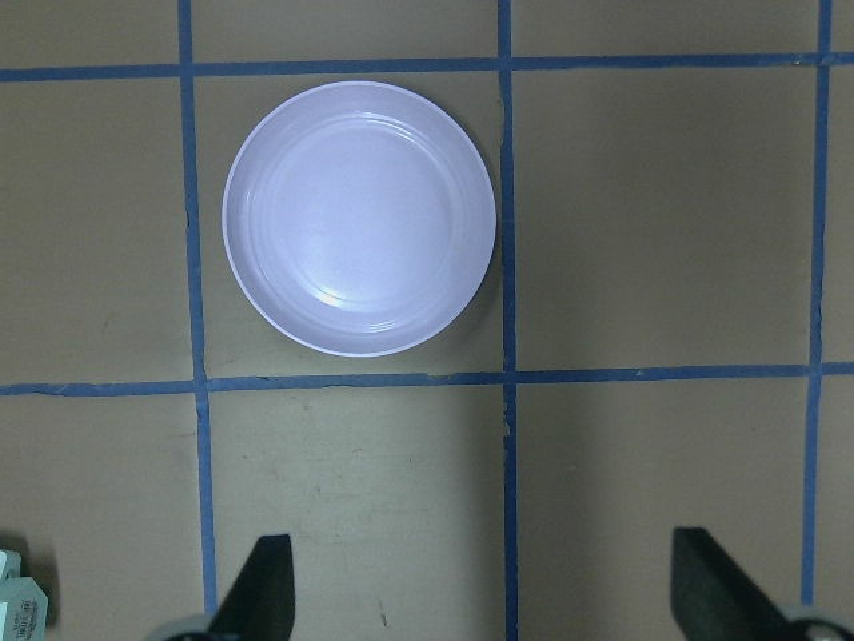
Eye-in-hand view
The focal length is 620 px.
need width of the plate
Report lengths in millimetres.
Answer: 201
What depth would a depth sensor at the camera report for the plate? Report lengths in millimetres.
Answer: 474
